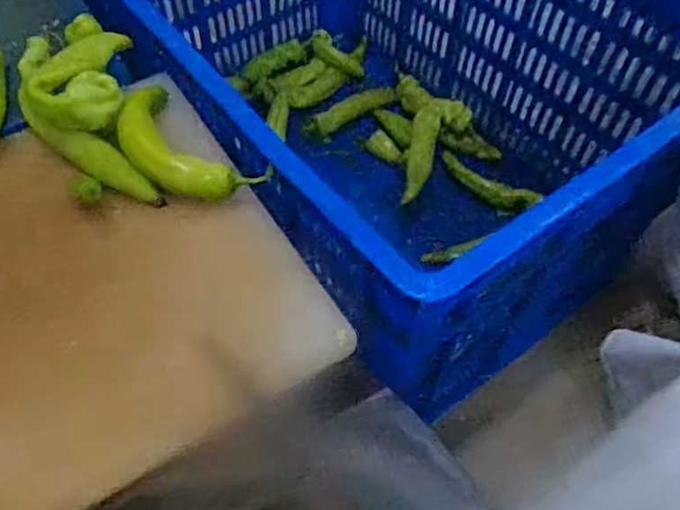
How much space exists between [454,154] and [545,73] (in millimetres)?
192

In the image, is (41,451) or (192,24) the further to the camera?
(192,24)

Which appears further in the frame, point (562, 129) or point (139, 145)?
point (562, 129)

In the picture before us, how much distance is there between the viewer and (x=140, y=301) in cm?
53.1

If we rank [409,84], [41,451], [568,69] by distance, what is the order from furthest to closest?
[409,84]
[568,69]
[41,451]

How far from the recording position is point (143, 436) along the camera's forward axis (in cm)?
50.9

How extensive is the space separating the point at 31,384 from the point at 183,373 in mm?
118

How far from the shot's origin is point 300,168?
1.605 ft

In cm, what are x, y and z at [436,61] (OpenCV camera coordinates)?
(15.0, -30.1, 99.8)

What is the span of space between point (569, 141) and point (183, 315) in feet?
1.964

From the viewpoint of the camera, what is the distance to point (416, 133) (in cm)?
94.8

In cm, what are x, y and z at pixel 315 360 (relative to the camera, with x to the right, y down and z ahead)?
(-1.8, 7.9, 47.5)

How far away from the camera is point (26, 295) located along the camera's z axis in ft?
1.676

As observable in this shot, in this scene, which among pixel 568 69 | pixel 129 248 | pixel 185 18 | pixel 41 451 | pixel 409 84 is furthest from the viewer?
pixel 409 84

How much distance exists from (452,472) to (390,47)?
2.439ft

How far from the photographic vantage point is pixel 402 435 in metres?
0.554

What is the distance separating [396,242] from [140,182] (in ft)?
1.574

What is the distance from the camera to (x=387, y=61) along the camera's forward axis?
1089 millimetres

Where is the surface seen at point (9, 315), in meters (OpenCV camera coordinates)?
(-0.268, 0.049, 0.501)

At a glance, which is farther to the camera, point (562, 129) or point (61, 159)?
point (562, 129)

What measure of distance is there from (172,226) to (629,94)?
0.559 m

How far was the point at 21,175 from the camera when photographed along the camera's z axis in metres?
0.552

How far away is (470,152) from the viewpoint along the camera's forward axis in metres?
1.006
